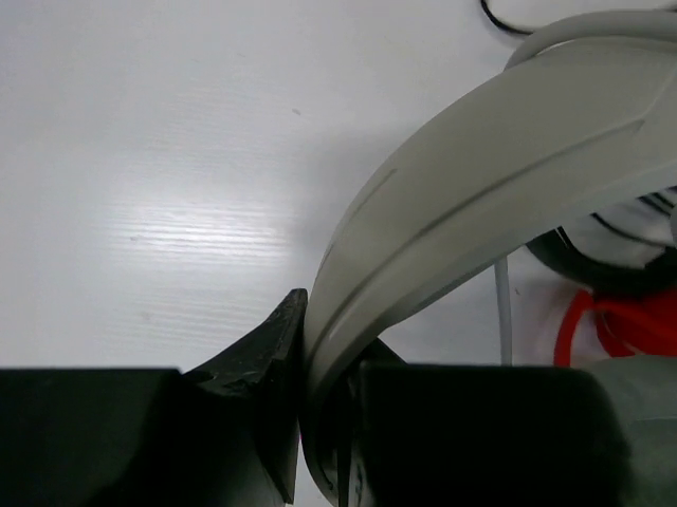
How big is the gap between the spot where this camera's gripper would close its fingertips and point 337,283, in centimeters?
5.8

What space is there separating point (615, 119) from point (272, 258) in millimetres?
256

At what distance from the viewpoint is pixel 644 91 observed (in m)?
0.07

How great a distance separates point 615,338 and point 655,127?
271 mm

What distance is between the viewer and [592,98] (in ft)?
0.22

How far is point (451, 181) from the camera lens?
2.99 inches

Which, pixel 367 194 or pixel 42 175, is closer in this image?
pixel 367 194

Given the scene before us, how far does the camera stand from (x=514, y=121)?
0.07m

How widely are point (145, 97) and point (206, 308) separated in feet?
0.51

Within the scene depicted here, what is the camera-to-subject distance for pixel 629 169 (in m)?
0.06

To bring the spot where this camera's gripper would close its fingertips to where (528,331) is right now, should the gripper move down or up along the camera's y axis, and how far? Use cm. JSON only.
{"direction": "down", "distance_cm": 4.0}

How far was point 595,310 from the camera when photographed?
0.30 metres

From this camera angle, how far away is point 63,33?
28.0 cm

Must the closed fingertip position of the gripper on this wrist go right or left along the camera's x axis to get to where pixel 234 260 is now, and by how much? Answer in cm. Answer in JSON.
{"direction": "left", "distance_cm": 6.9}

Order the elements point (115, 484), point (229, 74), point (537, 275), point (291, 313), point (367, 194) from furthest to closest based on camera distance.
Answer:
point (537, 275), point (229, 74), point (291, 313), point (367, 194), point (115, 484)

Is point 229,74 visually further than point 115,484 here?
Yes

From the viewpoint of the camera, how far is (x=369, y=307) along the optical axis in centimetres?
8.1

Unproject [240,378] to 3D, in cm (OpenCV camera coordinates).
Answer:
(-1.8, 2.2, 7.5)

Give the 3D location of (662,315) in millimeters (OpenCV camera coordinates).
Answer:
(205, 37, 260)

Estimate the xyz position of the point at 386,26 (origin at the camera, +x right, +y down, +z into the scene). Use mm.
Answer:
(33, -161, 287)

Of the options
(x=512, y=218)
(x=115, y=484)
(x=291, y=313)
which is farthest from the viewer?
(x=291, y=313)

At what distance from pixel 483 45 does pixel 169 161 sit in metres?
0.24

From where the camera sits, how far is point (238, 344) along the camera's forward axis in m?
0.10

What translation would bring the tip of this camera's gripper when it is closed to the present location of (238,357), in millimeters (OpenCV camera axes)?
(-15, 5, -61)

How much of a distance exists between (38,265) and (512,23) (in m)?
0.38

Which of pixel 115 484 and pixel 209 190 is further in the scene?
pixel 209 190

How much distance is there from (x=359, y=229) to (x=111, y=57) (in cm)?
28.1
